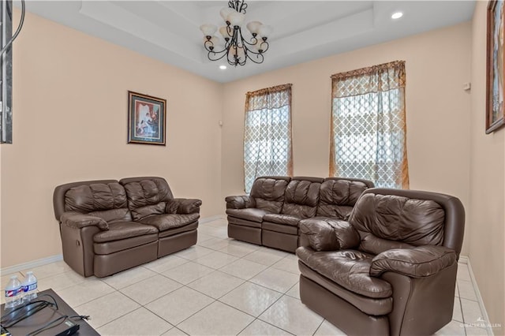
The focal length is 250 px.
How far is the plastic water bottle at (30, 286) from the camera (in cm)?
153.4
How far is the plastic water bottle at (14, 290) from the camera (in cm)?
149.0
